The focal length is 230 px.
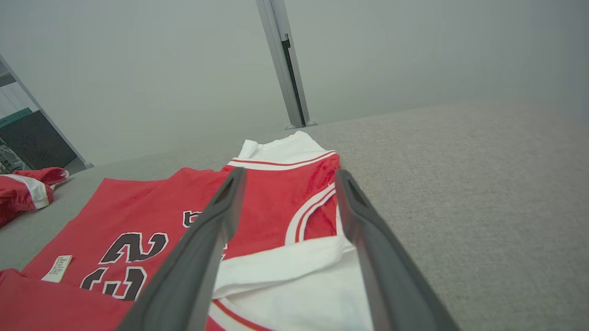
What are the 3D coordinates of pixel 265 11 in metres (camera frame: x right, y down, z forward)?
(-0.069, -0.381, 0.559)

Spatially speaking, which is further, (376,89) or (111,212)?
(376,89)

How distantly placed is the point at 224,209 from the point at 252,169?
0.221 meters

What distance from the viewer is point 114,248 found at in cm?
25.1

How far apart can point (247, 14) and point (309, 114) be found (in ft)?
1.028

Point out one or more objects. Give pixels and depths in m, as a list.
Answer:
- garment (184,216): 0.268 m

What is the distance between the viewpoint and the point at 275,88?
667 millimetres

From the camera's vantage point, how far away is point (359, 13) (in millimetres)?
531

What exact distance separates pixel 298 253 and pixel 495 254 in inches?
5.71

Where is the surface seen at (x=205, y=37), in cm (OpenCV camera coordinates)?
(-24.0, -34.4, 61.1)

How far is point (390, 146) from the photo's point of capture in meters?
0.293

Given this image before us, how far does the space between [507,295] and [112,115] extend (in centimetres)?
108.1

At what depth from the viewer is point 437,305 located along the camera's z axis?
53 millimetres

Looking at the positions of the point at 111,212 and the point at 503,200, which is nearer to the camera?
the point at 503,200

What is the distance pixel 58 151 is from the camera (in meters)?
1.645

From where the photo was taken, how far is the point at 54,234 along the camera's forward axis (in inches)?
12.44

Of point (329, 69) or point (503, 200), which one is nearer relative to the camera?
point (503, 200)

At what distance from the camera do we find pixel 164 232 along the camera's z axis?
9.91 inches
